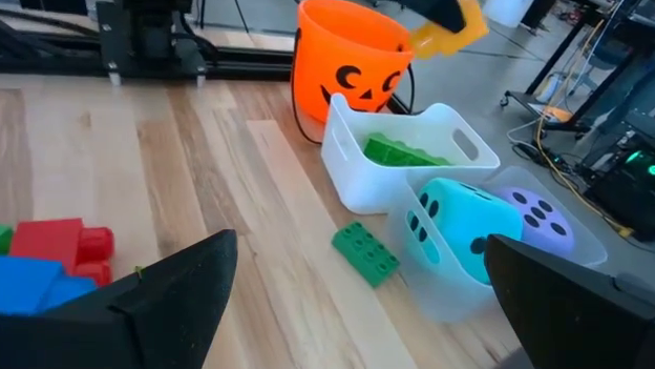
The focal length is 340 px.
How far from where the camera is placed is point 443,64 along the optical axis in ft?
11.73

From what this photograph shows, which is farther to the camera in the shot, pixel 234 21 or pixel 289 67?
pixel 234 21

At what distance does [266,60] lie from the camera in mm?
579

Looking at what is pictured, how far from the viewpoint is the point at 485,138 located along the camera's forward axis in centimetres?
261.5

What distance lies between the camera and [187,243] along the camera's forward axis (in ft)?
1.01

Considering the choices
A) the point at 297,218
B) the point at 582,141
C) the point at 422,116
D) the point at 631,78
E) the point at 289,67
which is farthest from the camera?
the point at 582,141

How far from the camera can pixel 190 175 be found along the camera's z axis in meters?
0.37

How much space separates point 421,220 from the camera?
0.31m

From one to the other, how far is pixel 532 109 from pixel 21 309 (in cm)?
347.1

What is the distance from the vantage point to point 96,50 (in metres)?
0.45

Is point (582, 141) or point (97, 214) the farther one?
point (582, 141)

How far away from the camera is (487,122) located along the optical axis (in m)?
2.83

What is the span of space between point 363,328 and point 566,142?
3.40 metres

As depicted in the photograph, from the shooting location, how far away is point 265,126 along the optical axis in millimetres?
470

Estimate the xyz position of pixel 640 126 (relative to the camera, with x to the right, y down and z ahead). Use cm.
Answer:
(205.6, -37.9, 220.4)

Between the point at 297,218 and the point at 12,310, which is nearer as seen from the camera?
the point at 12,310

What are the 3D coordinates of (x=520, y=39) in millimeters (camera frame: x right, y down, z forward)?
(2842, -2138, 4989)

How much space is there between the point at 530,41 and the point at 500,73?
4.885ft

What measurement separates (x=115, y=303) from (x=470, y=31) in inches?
11.82

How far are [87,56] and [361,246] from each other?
412 millimetres

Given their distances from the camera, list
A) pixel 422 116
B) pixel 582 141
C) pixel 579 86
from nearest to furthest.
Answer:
pixel 422 116 → pixel 582 141 → pixel 579 86

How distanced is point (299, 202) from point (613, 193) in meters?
2.75

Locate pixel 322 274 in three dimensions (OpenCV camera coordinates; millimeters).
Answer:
(-5, 86, 325)
